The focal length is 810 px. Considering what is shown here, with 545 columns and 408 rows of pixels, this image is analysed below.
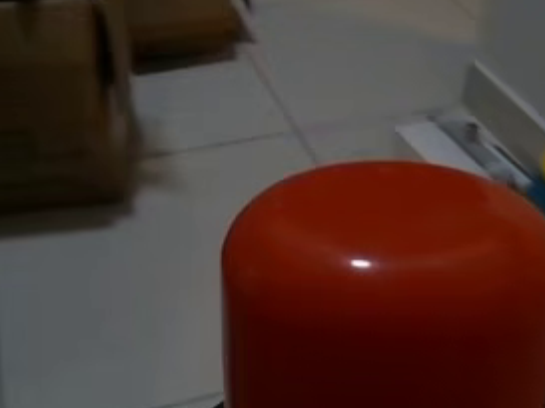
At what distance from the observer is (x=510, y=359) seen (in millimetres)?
59

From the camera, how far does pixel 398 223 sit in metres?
0.06

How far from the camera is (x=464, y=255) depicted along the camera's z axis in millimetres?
60

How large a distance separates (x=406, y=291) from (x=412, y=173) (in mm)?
17

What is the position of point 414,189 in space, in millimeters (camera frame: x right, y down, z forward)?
(12, -1, 68)

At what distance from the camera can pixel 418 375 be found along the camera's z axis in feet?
0.19

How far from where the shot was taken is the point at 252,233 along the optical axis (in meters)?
0.07

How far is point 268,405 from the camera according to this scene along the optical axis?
62 mm

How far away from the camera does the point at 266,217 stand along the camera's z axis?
0.221 feet

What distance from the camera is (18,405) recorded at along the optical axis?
98.7cm

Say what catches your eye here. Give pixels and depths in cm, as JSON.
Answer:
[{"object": "red round-topped plastic bottle", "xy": [388, 377], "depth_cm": 5.8}]

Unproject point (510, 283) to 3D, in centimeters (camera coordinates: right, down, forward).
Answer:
(1.8, 0.6, 6.0)
